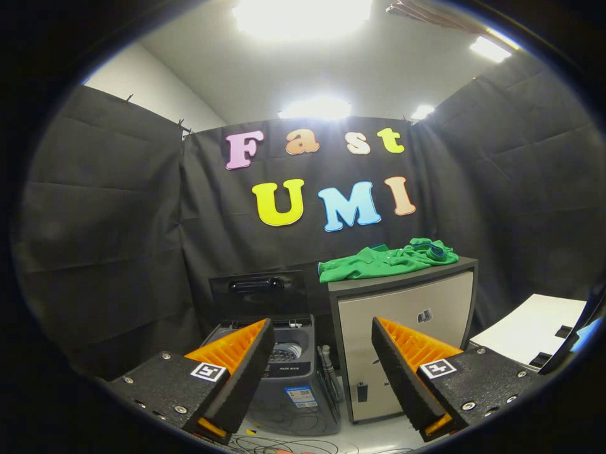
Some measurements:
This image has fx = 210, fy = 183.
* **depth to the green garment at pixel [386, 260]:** 19.0 inches
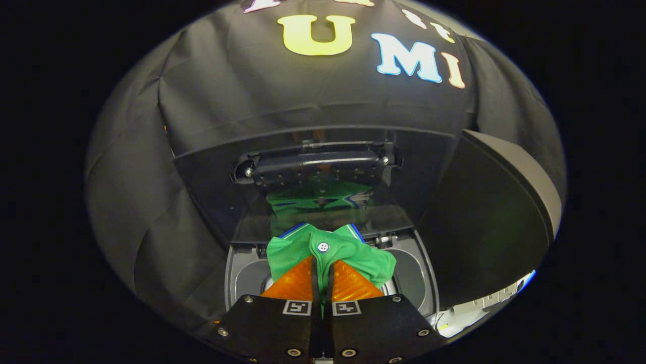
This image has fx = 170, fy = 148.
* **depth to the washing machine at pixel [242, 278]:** 8.7 inches
